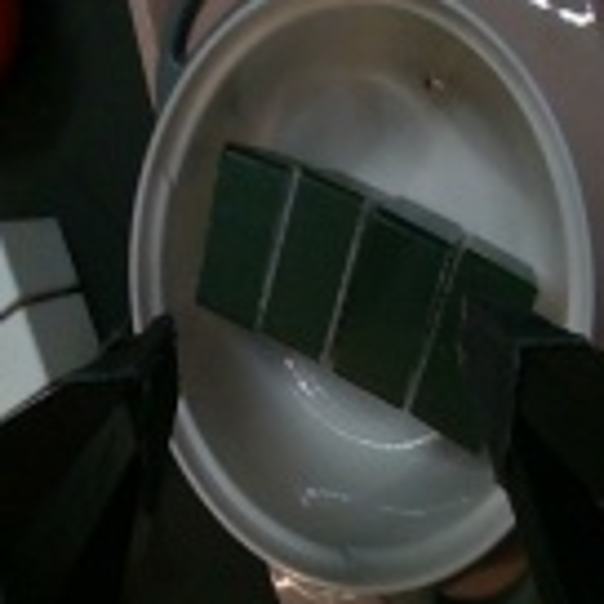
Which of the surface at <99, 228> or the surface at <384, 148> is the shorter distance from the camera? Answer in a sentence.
The nearer one is the surface at <384, 148>.
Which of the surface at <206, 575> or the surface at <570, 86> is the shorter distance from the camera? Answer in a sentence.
The nearer one is the surface at <570, 86>.
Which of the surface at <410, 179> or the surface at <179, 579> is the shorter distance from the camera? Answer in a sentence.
The nearer one is the surface at <410, 179>.
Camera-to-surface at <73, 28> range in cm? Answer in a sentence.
The camera is 26.6 cm from the surface at <73, 28>.
